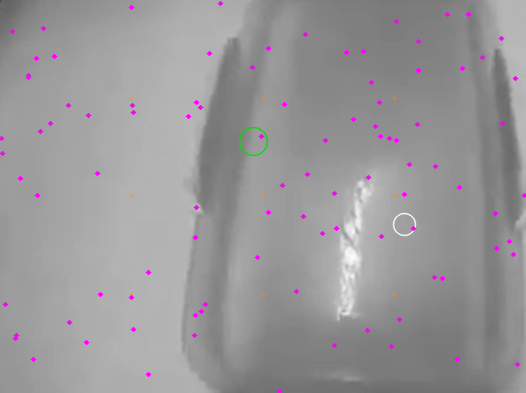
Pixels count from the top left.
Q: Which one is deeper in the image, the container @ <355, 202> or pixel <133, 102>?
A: pixel <133, 102>
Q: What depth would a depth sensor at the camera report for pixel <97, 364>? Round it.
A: 14 centimeters
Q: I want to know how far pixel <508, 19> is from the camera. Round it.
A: 15 centimeters
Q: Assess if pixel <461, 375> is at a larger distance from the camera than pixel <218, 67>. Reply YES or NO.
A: NO
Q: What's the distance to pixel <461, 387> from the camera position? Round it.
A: 10 centimeters
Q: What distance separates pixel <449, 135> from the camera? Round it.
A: 13 centimeters
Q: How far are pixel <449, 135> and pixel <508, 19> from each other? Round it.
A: 8 centimeters
